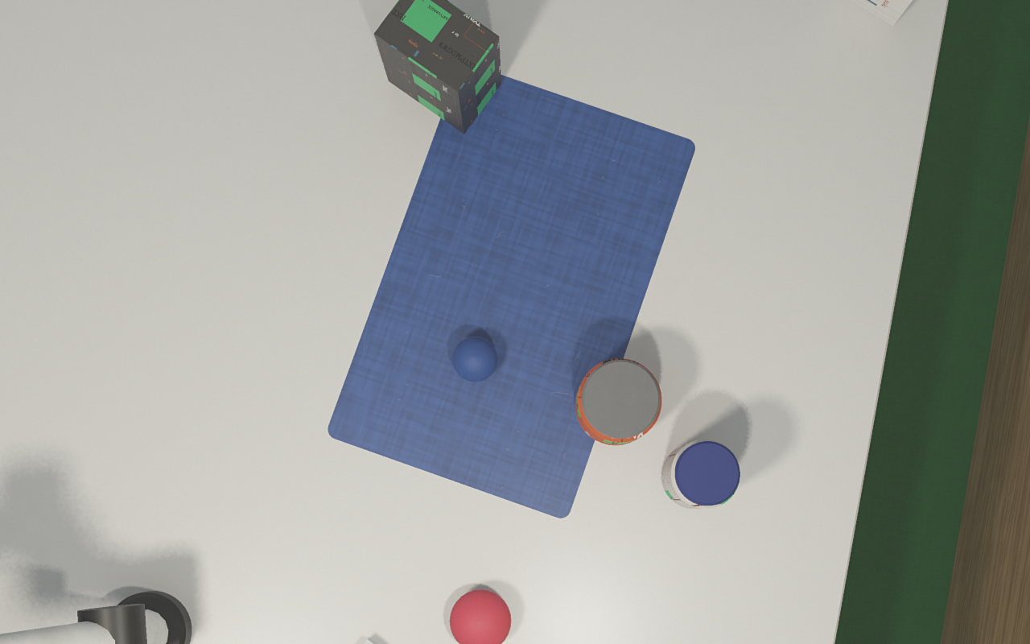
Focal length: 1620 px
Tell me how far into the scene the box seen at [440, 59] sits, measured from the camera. 1.41 meters.
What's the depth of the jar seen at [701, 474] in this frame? 1.40 meters.
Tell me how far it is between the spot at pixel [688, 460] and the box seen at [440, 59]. 0.41 meters.
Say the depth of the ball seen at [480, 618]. 1.45 meters.
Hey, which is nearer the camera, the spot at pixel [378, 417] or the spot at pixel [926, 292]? The spot at pixel [378, 417].
